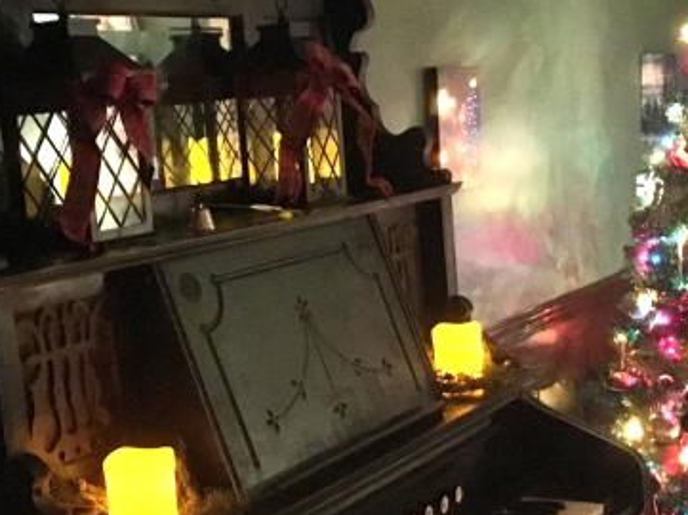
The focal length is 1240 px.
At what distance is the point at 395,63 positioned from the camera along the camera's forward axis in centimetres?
311

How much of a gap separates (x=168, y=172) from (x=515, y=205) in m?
1.73

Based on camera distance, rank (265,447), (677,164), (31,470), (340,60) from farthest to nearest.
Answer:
(677,164) > (340,60) > (265,447) > (31,470)

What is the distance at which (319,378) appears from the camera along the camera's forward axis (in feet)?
6.82

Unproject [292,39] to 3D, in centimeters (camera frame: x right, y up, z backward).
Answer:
(-10, 41, -241)

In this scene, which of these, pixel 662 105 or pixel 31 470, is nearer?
pixel 31 470

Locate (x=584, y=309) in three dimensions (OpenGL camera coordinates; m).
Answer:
(0.79, -0.18, -4.10)

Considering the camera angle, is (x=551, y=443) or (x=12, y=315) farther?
(x=551, y=443)

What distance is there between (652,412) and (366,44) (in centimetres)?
160

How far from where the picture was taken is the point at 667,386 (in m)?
3.88

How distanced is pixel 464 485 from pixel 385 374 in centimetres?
31

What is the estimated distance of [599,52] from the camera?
4.24 m

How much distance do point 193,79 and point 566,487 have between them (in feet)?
3.66

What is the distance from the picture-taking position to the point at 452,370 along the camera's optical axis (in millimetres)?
2521

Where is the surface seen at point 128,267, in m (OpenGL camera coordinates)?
(-0.32, -0.02, -1.83)

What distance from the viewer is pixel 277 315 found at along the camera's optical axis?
6.72 feet

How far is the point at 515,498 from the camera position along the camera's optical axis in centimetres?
251

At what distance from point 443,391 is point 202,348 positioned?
2.30 feet

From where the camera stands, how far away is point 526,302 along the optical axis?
376 centimetres

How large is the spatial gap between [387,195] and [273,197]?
228mm

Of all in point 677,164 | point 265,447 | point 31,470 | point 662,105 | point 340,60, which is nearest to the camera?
point 31,470

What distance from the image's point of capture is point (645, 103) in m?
4.61
